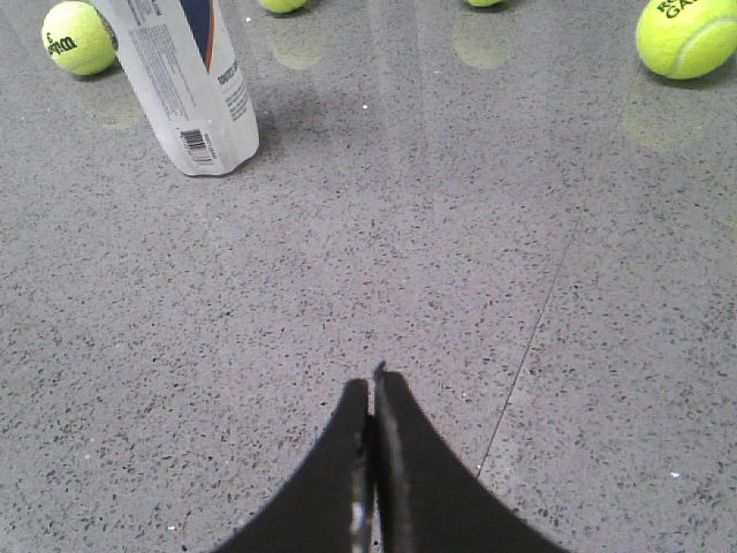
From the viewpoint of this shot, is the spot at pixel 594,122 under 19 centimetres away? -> No
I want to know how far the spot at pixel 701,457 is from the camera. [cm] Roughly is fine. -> Maybe 24 centimetres.
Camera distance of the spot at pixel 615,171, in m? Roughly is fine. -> Roughly 0.37 metres.
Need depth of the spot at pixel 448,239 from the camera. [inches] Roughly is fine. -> Looks like 14 inches.
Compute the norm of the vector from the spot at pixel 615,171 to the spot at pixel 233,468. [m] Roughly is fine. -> It's about 0.29 metres.
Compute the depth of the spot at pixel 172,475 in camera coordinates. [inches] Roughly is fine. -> About 11 inches.
